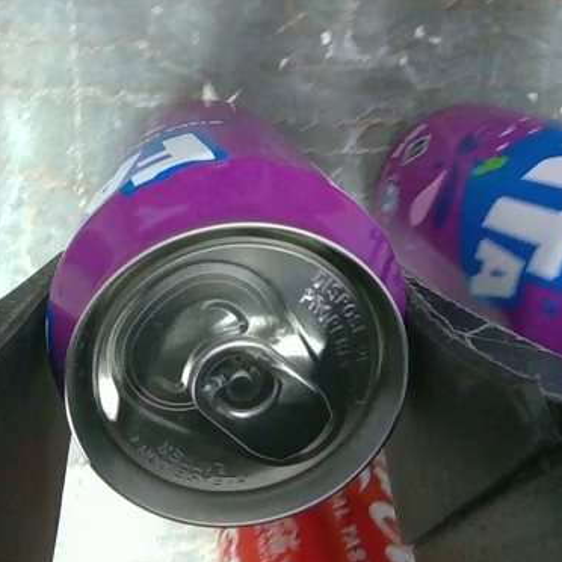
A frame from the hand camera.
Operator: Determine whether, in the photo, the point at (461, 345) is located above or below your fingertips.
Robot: Below
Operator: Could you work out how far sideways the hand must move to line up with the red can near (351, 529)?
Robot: 3.3 centimeters right
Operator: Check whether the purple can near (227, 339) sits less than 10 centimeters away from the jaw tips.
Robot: Yes
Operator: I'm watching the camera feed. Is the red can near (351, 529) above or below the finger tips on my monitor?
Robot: Below
